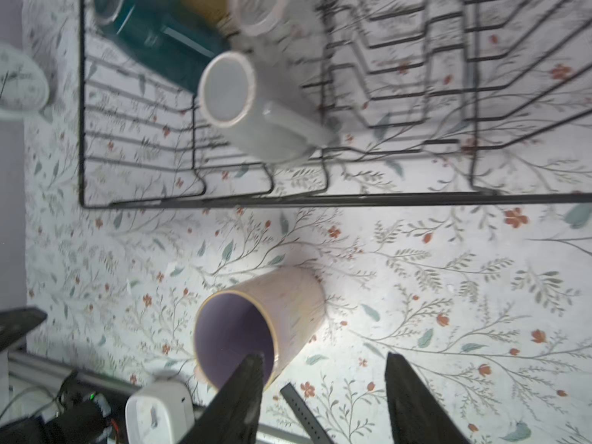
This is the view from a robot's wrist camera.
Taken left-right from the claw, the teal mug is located 0.156 m to the left.
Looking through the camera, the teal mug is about 0.247 m away.
